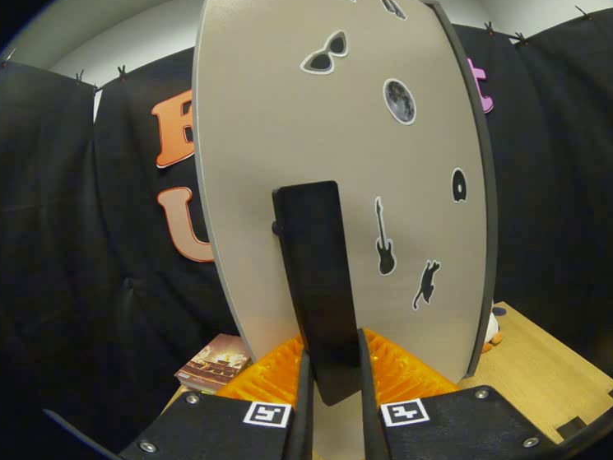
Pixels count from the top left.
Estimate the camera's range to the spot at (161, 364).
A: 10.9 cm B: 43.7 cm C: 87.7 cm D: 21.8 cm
C
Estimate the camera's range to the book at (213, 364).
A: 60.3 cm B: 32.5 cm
A
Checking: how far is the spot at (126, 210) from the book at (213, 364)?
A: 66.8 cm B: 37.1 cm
A
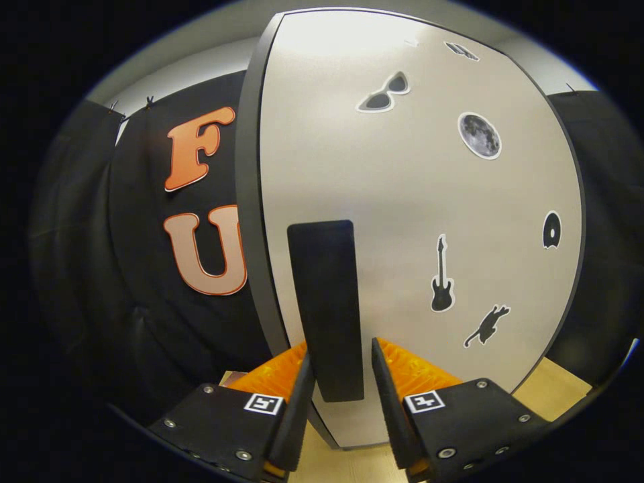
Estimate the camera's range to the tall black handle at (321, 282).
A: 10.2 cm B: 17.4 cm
A
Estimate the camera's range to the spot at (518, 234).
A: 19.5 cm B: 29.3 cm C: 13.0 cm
C
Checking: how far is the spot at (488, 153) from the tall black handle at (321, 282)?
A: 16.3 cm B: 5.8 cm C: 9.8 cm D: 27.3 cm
A
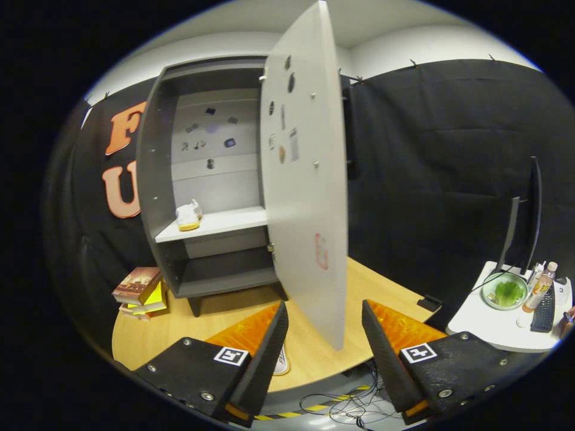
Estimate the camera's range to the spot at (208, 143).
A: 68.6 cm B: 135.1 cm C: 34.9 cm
A
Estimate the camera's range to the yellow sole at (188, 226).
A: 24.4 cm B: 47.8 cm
B
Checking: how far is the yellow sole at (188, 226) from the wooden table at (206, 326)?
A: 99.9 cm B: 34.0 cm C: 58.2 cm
B
